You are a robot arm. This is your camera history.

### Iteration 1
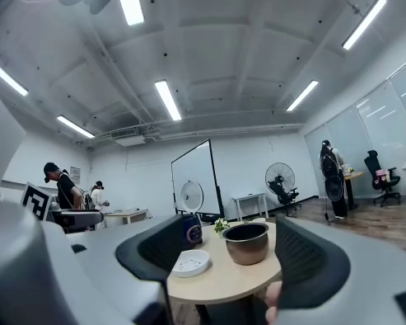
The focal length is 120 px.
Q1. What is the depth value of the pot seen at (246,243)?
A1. 1.5 ft.

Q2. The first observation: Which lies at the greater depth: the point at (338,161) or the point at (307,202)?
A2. The point at (307,202).

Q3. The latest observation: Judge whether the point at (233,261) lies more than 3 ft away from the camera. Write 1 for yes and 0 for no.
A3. 0


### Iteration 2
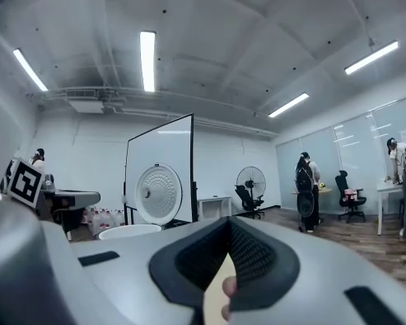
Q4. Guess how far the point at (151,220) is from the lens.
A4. 1.7 ft.

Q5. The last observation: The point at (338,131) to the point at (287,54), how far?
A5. 7.6 ft.

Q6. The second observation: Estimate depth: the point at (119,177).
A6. 9.4 ft.

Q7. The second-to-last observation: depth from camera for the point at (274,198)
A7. 11.2 ft.

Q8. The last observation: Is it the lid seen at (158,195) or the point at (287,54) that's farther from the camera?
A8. The point at (287,54).

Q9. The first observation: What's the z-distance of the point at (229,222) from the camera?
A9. 3.9 ft.

